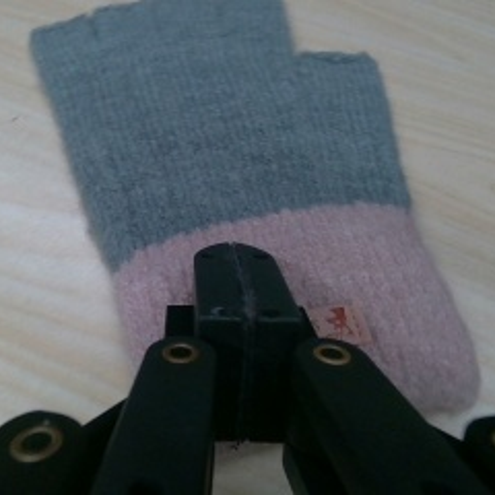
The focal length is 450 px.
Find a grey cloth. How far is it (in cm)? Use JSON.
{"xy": [223, 128], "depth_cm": 14.5}
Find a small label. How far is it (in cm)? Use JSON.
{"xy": [335, 318], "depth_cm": 10.2}
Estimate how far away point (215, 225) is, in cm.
12.3
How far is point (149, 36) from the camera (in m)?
0.17
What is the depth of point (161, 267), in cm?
11.4
